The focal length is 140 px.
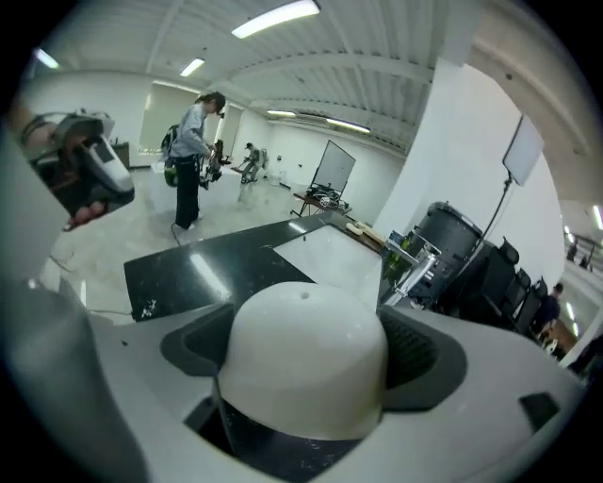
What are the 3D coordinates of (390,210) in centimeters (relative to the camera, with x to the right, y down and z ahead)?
(84.2, -26.3, 121.4)

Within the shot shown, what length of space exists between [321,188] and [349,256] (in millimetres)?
1599

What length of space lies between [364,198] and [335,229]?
15.188ft

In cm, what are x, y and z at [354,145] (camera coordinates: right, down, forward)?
(188.2, -332.0, 438.9)

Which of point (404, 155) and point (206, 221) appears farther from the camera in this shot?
point (404, 155)

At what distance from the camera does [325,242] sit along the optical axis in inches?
20.09

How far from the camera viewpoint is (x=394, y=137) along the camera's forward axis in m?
3.21

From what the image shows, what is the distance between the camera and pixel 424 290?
1126 millimetres

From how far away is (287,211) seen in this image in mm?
3479

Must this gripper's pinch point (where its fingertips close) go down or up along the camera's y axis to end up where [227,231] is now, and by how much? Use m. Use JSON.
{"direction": "up", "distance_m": 0.150}

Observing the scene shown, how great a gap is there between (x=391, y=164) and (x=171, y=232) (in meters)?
5.78

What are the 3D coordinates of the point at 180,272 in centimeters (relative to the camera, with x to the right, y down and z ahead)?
(-21.0, 5.8, 19.7)

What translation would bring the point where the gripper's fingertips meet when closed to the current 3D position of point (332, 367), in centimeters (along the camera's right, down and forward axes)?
(2.1, 0.9, -5.3)

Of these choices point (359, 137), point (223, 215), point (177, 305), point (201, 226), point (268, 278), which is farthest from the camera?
point (359, 137)

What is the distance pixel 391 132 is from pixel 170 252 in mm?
4945

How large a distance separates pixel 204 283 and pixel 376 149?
223.29 inches

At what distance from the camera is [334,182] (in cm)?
340.2

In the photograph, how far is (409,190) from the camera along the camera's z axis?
3.500ft

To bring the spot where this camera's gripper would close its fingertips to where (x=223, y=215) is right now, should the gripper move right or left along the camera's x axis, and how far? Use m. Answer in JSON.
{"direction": "left", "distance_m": 1.324}

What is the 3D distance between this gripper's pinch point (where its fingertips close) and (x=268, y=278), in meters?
0.17

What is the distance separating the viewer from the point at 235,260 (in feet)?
0.90

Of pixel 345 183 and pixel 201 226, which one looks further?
pixel 345 183

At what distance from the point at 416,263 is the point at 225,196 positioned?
9.451 feet

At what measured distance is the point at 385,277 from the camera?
45.9 centimetres

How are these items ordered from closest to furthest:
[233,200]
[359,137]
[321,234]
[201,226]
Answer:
[321,234] < [201,226] < [233,200] < [359,137]

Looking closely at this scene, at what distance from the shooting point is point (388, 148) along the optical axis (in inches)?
150.74

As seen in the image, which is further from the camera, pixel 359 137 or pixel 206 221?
pixel 359 137
